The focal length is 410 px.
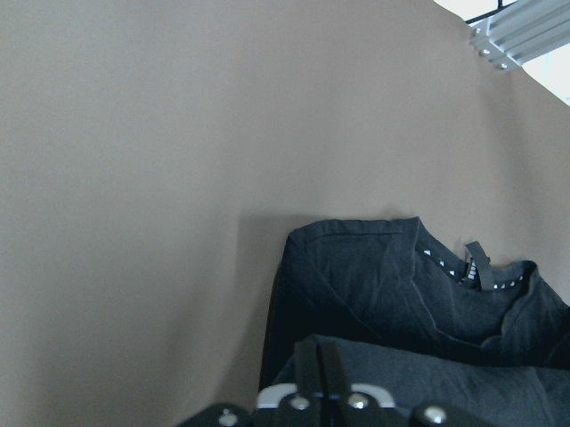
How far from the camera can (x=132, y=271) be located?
28.2 centimetres

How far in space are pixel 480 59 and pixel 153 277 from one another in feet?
1.653

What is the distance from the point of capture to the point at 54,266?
26.0 centimetres

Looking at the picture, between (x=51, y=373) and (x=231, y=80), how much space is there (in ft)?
0.838

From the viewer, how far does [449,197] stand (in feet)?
1.540

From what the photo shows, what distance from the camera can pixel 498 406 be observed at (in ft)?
0.849

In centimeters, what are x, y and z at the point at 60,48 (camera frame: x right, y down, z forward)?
(-15.9, -11.8, 29.1)

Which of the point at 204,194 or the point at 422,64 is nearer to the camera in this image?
the point at 204,194

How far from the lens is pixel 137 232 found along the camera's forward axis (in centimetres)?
29.0

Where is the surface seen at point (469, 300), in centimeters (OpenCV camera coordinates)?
(19.8, 9.1, 44.6)

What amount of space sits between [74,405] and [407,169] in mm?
362

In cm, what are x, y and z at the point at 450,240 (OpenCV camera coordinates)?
(18.0, 2.7, 45.4)

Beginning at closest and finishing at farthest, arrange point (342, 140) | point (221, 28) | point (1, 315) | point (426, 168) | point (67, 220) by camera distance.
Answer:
1. point (1, 315)
2. point (67, 220)
3. point (221, 28)
4. point (342, 140)
5. point (426, 168)

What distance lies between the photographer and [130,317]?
0.276m

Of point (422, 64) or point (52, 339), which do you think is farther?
point (422, 64)

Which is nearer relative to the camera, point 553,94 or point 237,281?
point 237,281

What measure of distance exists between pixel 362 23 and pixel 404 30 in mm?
64

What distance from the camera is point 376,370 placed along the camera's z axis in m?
0.248

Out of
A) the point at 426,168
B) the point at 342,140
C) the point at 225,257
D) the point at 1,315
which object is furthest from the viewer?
the point at 426,168

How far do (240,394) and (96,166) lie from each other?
191 mm

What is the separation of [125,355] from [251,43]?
27.8 cm

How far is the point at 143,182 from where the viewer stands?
301 millimetres

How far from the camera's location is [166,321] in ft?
0.942
